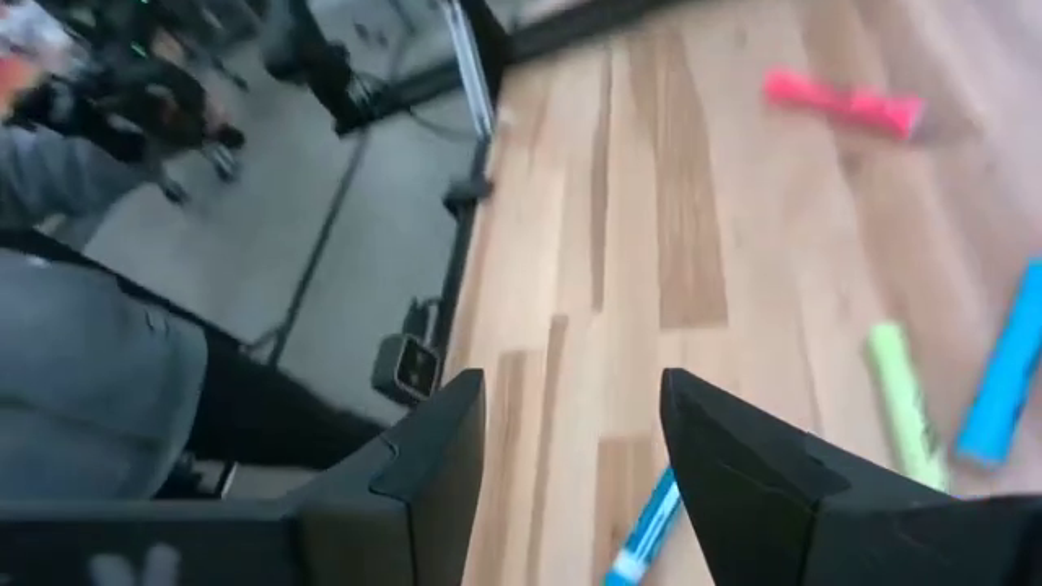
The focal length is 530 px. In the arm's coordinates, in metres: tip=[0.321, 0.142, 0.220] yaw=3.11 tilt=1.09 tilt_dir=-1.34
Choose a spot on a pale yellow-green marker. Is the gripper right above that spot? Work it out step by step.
Pale yellow-green marker: at (923, 464)
Where the gripper would land: (735, 581)
Offset right in the picture ~ 0.099 m
Offset up in the picture ~ 0.040 m
Picture right, in the arm's axes = (cos(yaw), sin(yaw)) = (cos(3.11), sin(3.11)) = (-1.000, 0.032)
Picture up, in the arm's axes = (-sin(yaw), cos(yaw)) = (-0.032, -1.000)
Move = offset right * picture right + offset up * picture up = 0.099 * (-1.000, 0.032) + 0.040 * (-0.032, -1.000) = (-0.100, -0.037) m
Goal = tip + move = (0.321, 0.142) + (-0.100, -0.037) = (0.221, 0.105) m
Distance to move = sqrt((-0.100)**2 + (-0.037)**2) = 0.107 m
Lined up (within 0.02 m)? 0.107 >= 0.02, so no
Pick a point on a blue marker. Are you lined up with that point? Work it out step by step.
Blue marker: at (635, 559)
Where the gripper would land: (735, 581)
Offset right in the picture ~ -0.048 m
Offset up in the picture ~ 0.012 m
Picture right, in the arm's axes = (cos(yaw), sin(yaw)) = (cos(3.11), sin(3.11)) = (-1.000, 0.032)
Picture up, in the arm's axes = (-sin(yaw), cos(yaw)) = (-0.032, -1.000)
Move = offset right * picture right + offset up * picture up = -0.048 * (-1.000, 0.032) + 0.012 * (-0.032, -1.000) = (0.048, -0.014) m
Goal = tip + move = (0.321, 0.142) + (0.048, -0.014) = (0.369, 0.128) m
Distance to move = sqrt(0.048**2 + (-0.014)**2) = 0.050 m
Lined up (within 0.02 m)? 0.050 >= 0.02, so no
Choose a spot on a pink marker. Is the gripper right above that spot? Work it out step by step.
Pink marker: at (891, 114)
Where the gripper would land: (735, 581)
Offset right in the picture ~ 0.172 m
Offset up in the picture ~ 0.273 m
Picture right, in the arm's axes = (cos(yaw), sin(yaw)) = (cos(3.11), sin(3.11)) = (-1.000, 0.032)
Picture up, in the arm's axes = (-sin(yaw), cos(yaw)) = (-0.032, -1.000)
Move = offset right * picture right + offset up * picture up = 0.172 * (-1.000, 0.032) + 0.273 * (-0.032, -1.000) = (-0.181, -0.267) m
Goal = tip + move = (0.321, 0.142) + (-0.181, -0.267) = (0.140, -0.125) m
Distance to move = sqrt((-0.181)**2 + (-0.267)**2) = 0.323 m
Lined up (within 0.02 m)? 0.323 >= 0.02, so no
